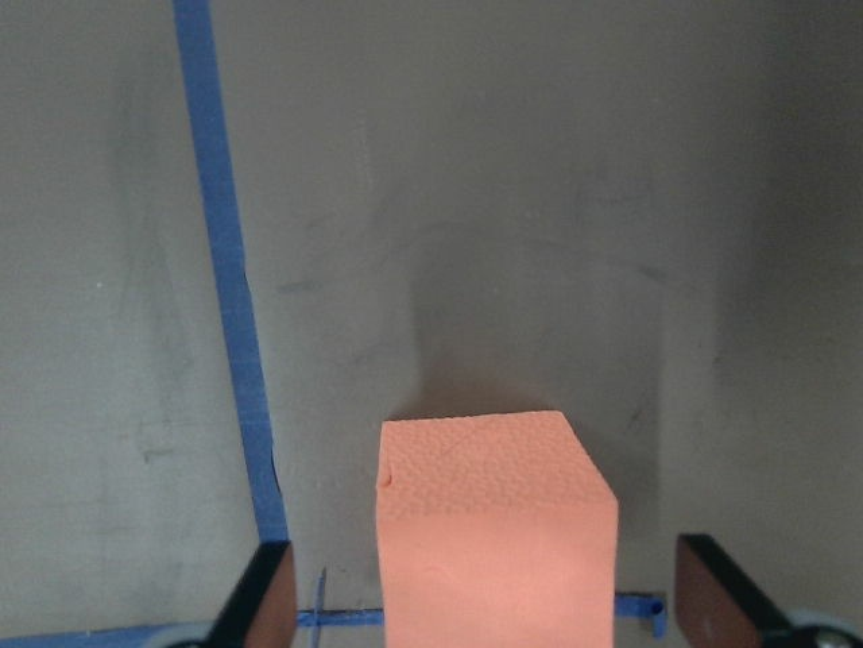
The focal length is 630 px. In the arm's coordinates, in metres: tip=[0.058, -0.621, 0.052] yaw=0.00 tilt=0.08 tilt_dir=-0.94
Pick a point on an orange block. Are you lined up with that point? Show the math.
Orange block: pixel (491, 533)
Where the gripper would land: (480, 551)
Gap right in the picture ≈ 0.002 m
Gap up in the picture ≈ 0.009 m
Picture right, in the arm's axes = (cos(yaw), sin(yaw)) = (cos(0.00), sin(0.00)) = (1.000, 0.000)
Picture up, in the arm's axes = (-sin(yaw), cos(yaw)) = (0.000, 1.000)
Move = gap right · picture right + gap up · picture up = 0.002 · (1.000, 0.000) + 0.009 · (0.000, 1.000) = (0.002, 0.009) m
New position = tip + move = (0.058, -0.621) + (0.002, 0.009) = (0.060, -0.612) m
Distance to move = √(0.002² + 0.009²) = 0.009 m
Lined up (within 0.02 m)? 0.009 < 0.02, so yes
